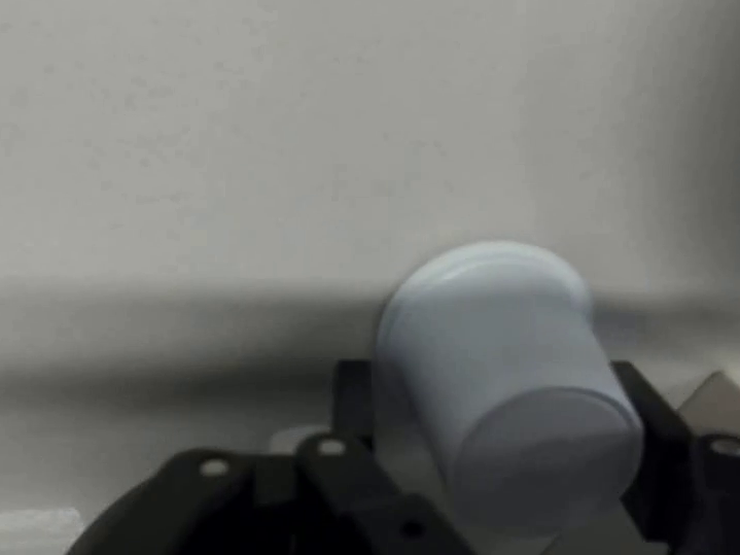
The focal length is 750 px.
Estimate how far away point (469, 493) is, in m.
0.14
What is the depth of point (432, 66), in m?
0.14
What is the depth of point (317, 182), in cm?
15.1
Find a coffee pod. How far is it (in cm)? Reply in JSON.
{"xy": [511, 388], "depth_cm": 13.7}
